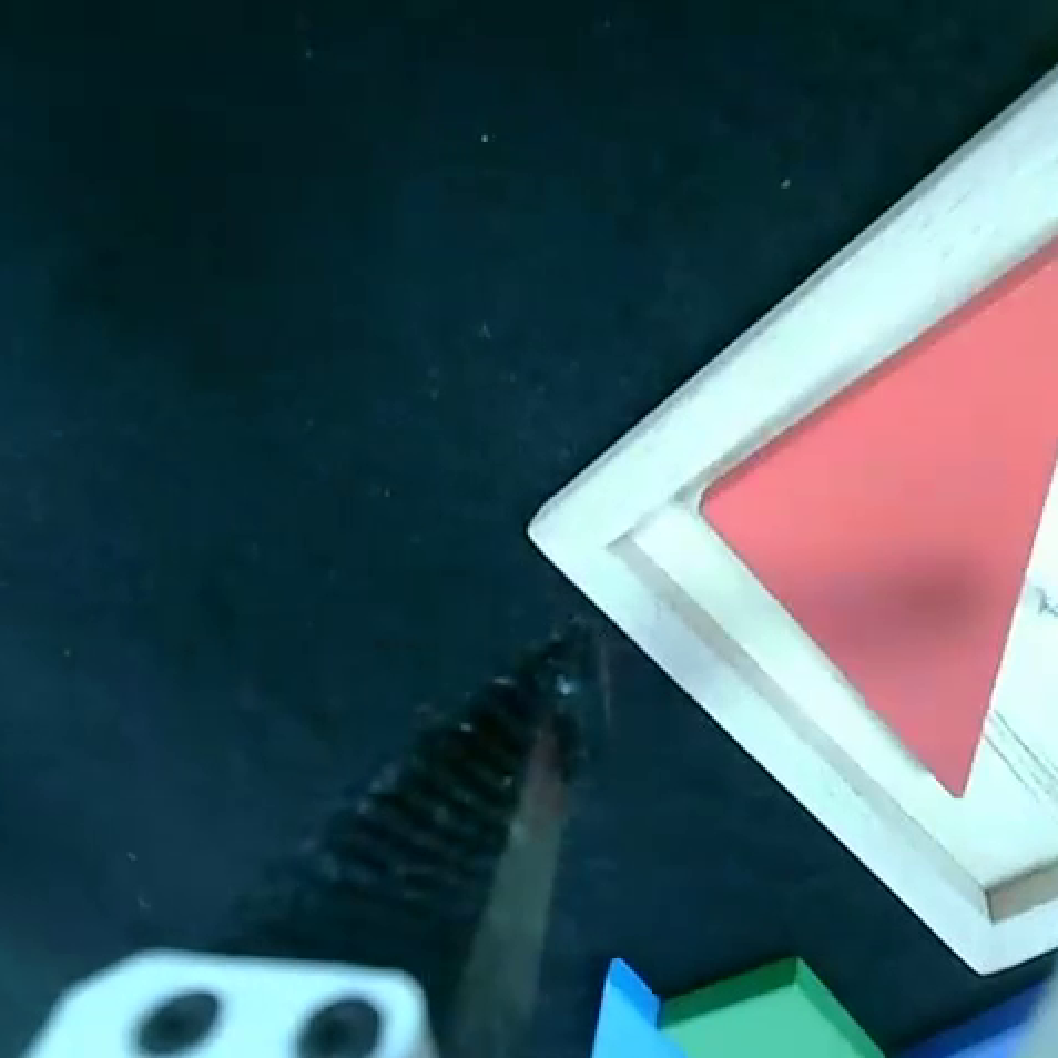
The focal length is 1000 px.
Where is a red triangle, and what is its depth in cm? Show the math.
Location: (932, 491)
Edge pixels: (781, 435), (1044, 509)
Span in pixels = √((1044 − 781)² + (509 − 435)²) = 273 px
True span ≈ 4.2 cm
Depth = focal length × true span / span in pixels = 1000 × 4.2 / 273 = 15.4 cm
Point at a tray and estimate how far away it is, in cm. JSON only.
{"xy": [866, 291], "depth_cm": 14.2}
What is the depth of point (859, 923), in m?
0.211
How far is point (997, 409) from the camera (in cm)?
14.7
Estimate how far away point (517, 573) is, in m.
0.178
